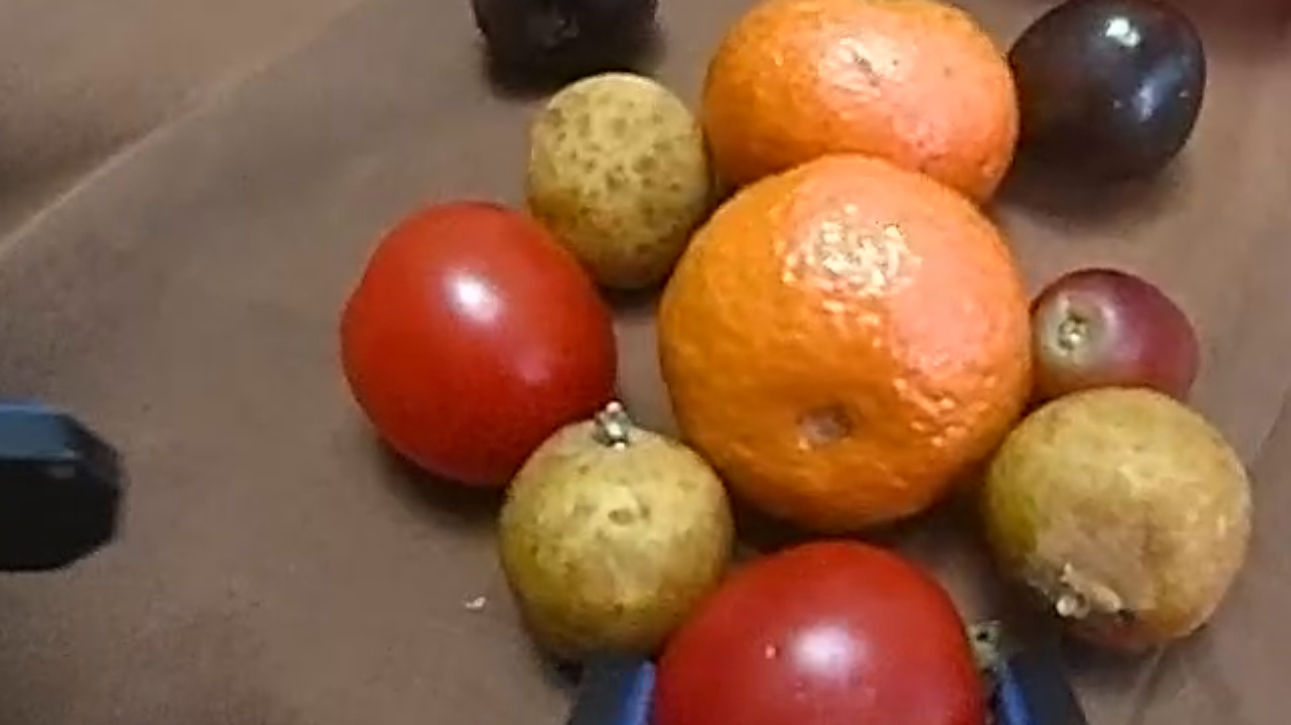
[request] Looking from the bottom of the picture upward, is the smooth round orange located at column 842, row 321 seen earlier than the red tomato located at column 820, row 693?
(A) no
(B) yes
[reply] (A)
[request] Someone directly in front of the camera, looking back at it, wants to face the smooth round orange located at column 842, row 321. Should they turn left or right?
(A) right
(B) left
[reply] (B)
